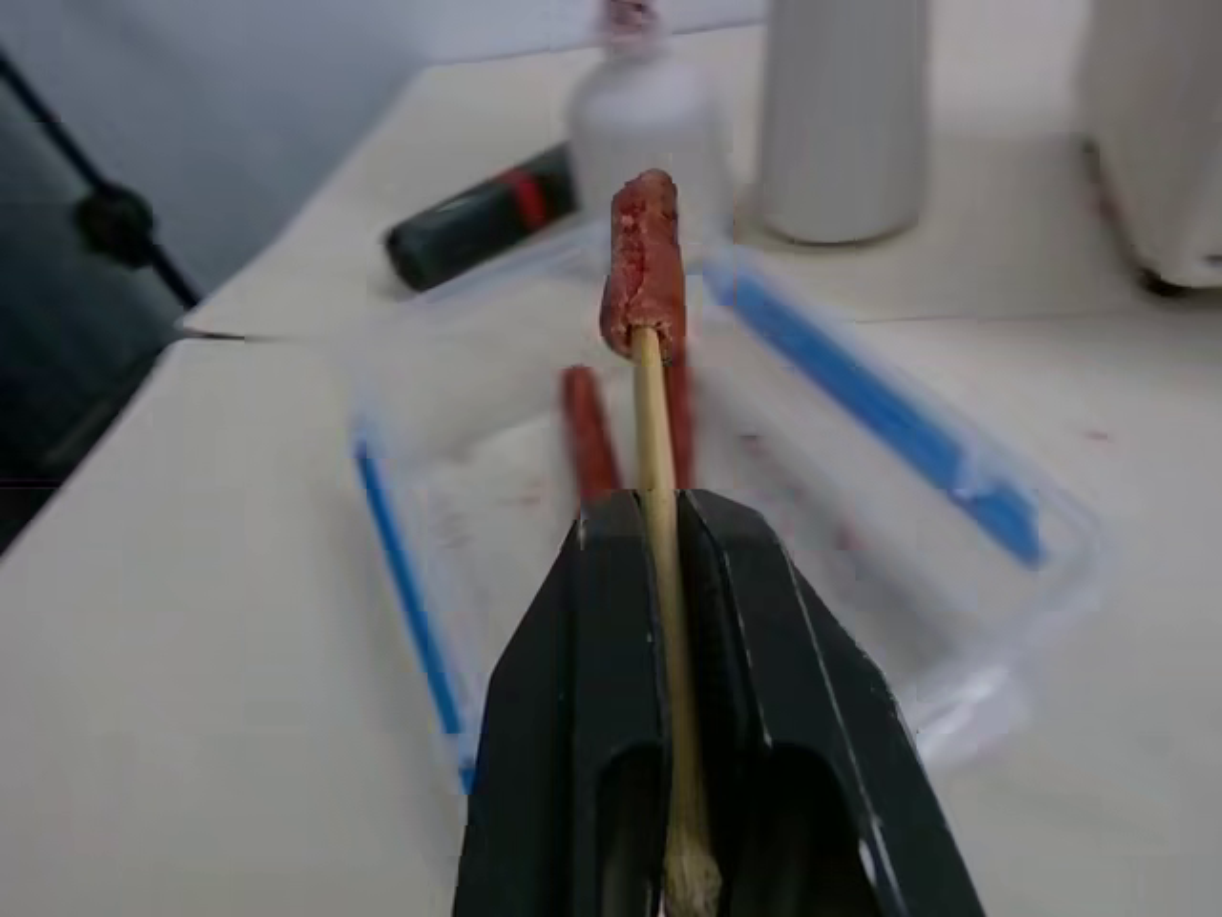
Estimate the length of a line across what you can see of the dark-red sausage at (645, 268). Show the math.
Actual size ≈ 1.5 cm
Opposite edges: (610, 268), (682, 268)
Size in pixels = 682 − 610 = 72 px
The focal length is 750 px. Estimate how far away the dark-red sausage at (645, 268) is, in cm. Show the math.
Distance = focal length × actual size / size in pixels = 750 × 1.5 / 72 = 15.6 cm
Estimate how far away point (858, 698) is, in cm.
6.2
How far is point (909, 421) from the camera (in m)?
0.219
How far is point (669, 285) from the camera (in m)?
0.143
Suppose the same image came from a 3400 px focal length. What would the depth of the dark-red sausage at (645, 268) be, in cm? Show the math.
Distance = focal length × actual size / size in pixels = 3400 × 1.5 / 72 = 70.8 cm
